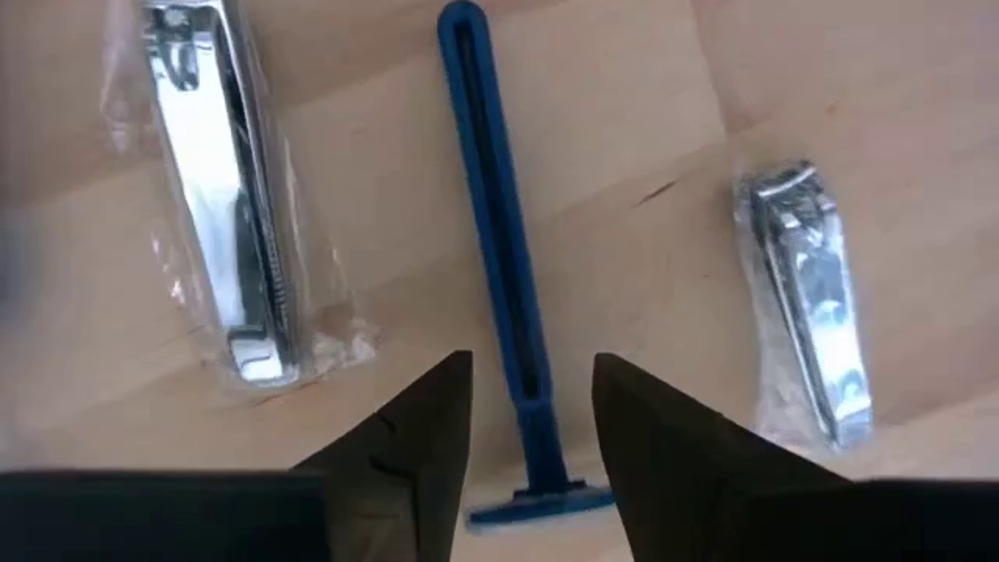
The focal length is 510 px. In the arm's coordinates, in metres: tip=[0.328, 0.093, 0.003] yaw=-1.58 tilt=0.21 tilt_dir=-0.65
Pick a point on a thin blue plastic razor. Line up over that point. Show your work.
Thin blue plastic razor: at (503, 267)
Spot straight below the gripper: (537, 359)
Error right in the picture ≈ -0.007 m
Error up in the picture ≈ 0.021 m
Picture right, in the arm's axes = (cos(yaw), sin(yaw)) = (cos(-1.58), sin(-1.58)) = (-0.009, -1.000)
Picture up, in the arm's axes = (-sin(yaw), cos(yaw)) = (1.000, -0.009)
Move = error right × picture right + error up × picture up = -0.007 × (-0.009, -1.000) + 0.021 × (1.000, -0.009) = (0.021, 0.007) m
New position = tip + move = (0.328, 0.093) + (0.021, 0.007) = (0.349, 0.100) m
Length of the move = √(0.021² + 0.007²) = 0.022 m
Lined up already (within 0.02 m)? 0.022 ≥ 0.02, so no
